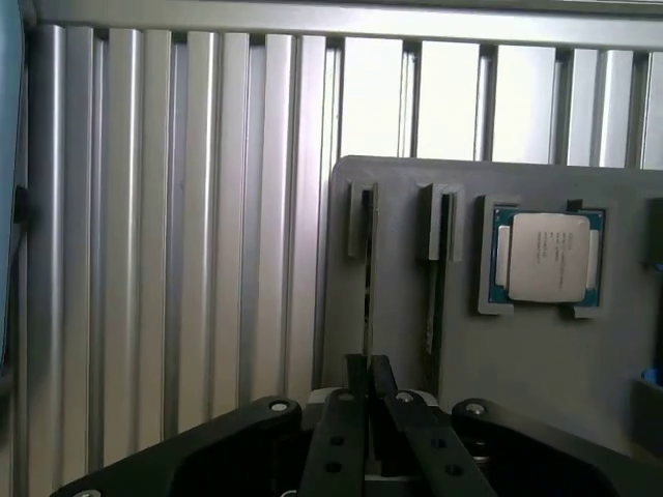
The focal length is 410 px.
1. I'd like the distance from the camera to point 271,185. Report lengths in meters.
Around 0.21 meters.
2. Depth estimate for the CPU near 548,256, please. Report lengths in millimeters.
Maybe 191 millimeters.
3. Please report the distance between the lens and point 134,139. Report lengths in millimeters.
The camera is 210 millimeters from point 134,139.
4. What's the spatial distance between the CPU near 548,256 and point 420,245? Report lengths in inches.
Around 2 inches.
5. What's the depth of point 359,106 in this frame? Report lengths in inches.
Roughly 8 inches.
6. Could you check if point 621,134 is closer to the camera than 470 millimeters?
yep
